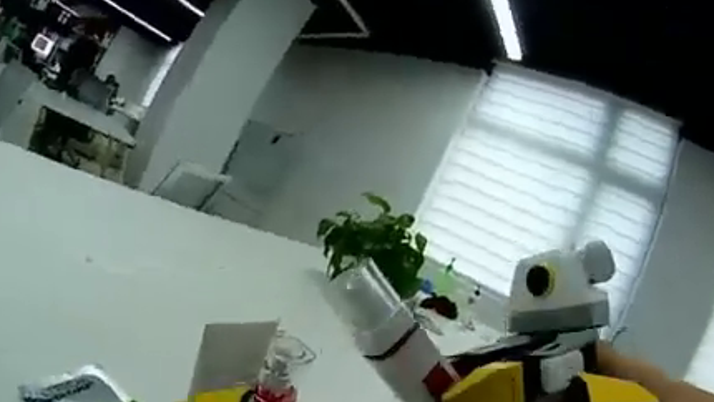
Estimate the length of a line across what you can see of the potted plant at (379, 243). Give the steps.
Actual size ≈ 36.0 cm
Opposite edges: (319, 227), (424, 255)
Size in pixels = √((424 - 319)² + (255 - 227)²) = 109 px
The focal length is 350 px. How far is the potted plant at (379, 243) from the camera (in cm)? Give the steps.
Depth = focal length × actual size / size in pixels = 350 × 36.0 / 109 = 115.6 cm
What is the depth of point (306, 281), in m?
1.042
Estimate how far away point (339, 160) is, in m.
3.124
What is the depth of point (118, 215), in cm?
62.4
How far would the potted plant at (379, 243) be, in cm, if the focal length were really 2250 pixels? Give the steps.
Depth = focal length × actual size / size in pixels = 2250 × 36.0 / 109 = 743.1 cm
